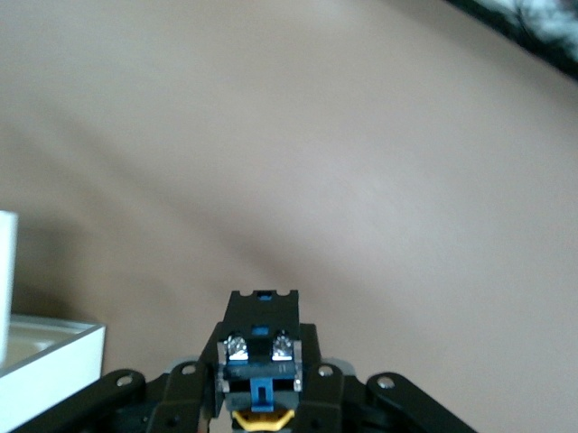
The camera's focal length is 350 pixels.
What's the depth of pixel 275,35 in this frame?
Options: 44.2 centimetres | 67.8 centimetres | 104.0 centimetres
44.2 centimetres
Are the camera and pixel 25,60 separated by more than 100 centimetres?
Options: Yes | No
No
Quick one: depth of pixel 41,274?
Options: 48.4 centimetres | 99.0 centimetres | 23.6 centimetres
48.4 centimetres
Say the depth of pixel 31,166.
Options: 14.0 centimetres | 25.9 centimetres | 47.9 centimetres | 7.5 centimetres
47.9 centimetres
Quick check: how far is pixel 41,274 from pixel 25,60?
Options: 29.5 centimetres | 43.9 centimetres
29.5 centimetres
Compute the depth of pixel 302,32 in camera coordinates.
Options: 86.2 centimetres | 43.7 centimetres
43.7 centimetres
What's the depth to pixel 132,59?
Options: 46.1 centimetres | 78.5 centimetres
46.1 centimetres
Between pixel 448,221 and pixel 132,59, what's the distance?
Options: 46.0 centimetres | 95.8 centimetres | 22.1 centimetres | 199.6 centimetres
46.0 centimetres
